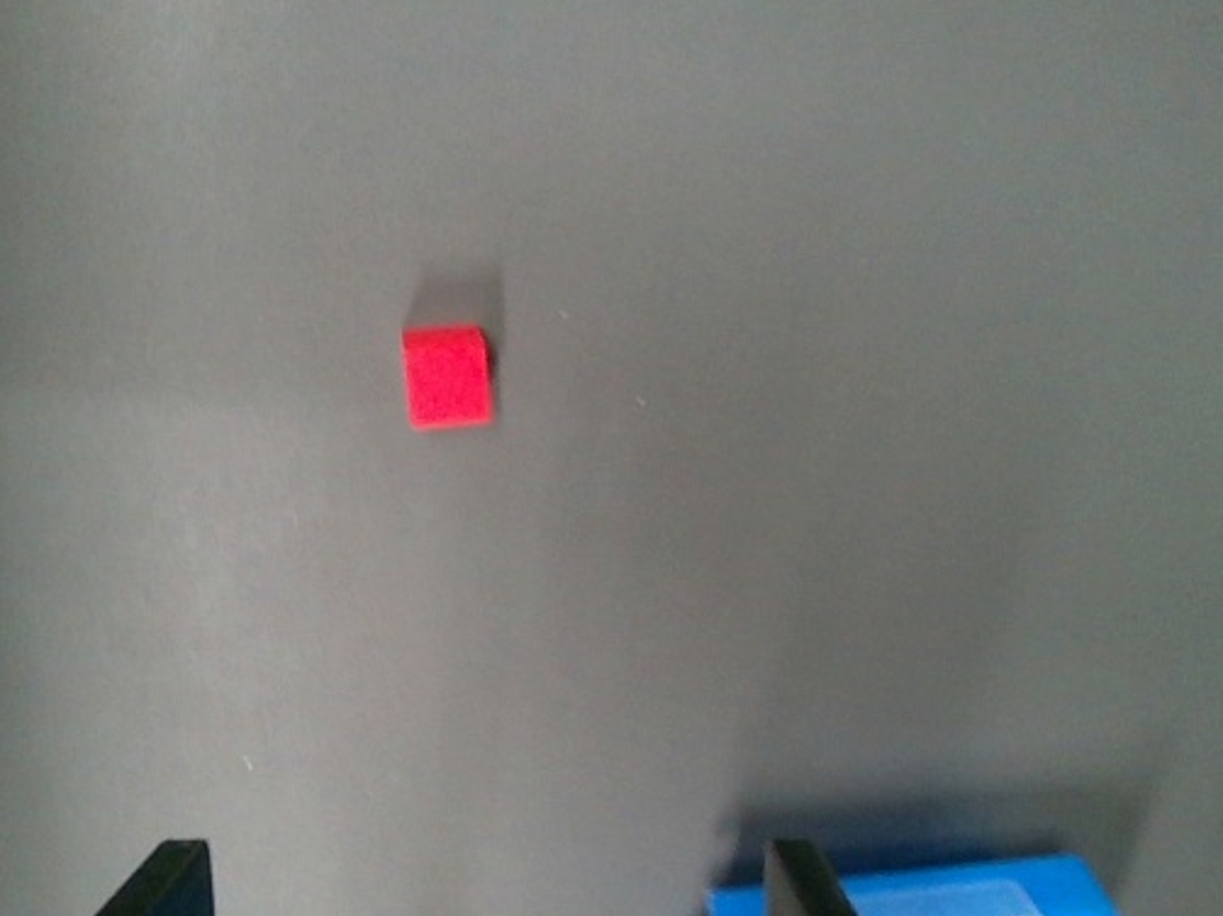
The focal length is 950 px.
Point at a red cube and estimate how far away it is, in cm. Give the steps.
Location: (447, 386)
Edge pixels: (443, 327), (452, 427)
Span in the image = √((452 - 443)² + (427 - 327)²) = 100 px
Physical span ≈ 4.4 cm
Depth = focal length · physical span / span in the image = 950 · 4.4 / 100 = 41.8 cm
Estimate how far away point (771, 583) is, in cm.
51.6
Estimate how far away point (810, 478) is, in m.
0.490
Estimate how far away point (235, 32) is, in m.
0.365
